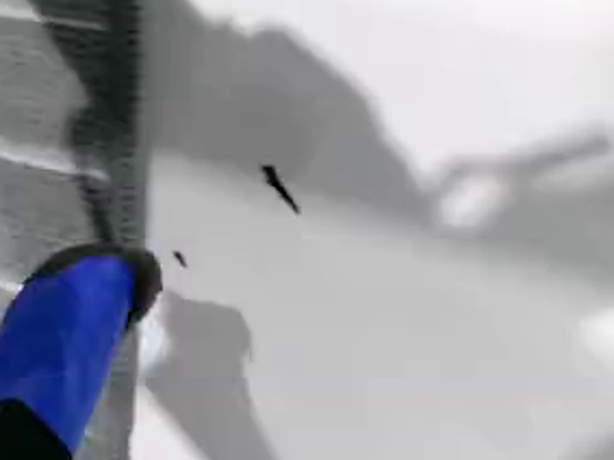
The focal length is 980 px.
depth order the spot at [152, 441] vs the spot at [510, 9] - farther - the spot at [152, 441]
estimated depth of the spot at [515, 304] - 0.14 m
the spot at [426, 179] distance to camera - 0.14 m
the spot at [152, 441] → the spot at [515, 304] length - 0.07 m
the spot at [181, 85] distance to camera - 0.14 m
camera range to the spot at [77, 37] - 0.14 m
